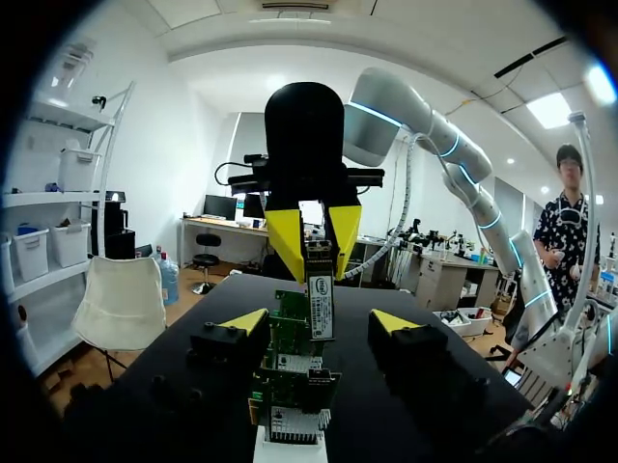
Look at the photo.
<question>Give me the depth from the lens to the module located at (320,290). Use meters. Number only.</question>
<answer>0.10</answer>
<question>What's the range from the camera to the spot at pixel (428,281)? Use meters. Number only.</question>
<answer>1.86</answer>
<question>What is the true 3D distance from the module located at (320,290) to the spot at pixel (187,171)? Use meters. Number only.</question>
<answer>3.05</answer>
